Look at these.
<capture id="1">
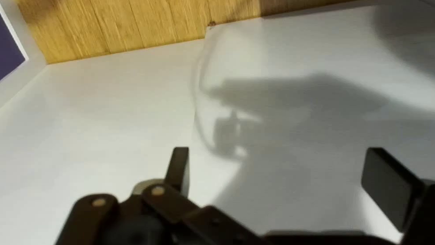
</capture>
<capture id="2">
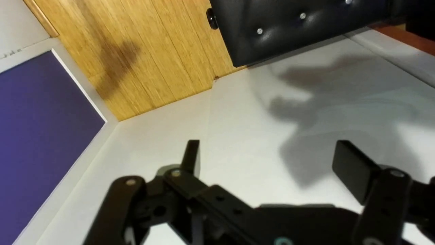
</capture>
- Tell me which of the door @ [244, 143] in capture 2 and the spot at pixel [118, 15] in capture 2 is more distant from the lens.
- the spot at pixel [118, 15] in capture 2
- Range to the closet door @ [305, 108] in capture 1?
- approximately 646 mm
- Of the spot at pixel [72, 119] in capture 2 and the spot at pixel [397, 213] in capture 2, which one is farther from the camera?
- the spot at pixel [72, 119] in capture 2
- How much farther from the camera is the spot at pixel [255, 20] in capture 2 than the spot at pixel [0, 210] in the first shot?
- 185 mm
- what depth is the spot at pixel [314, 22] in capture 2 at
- approximately 786 mm
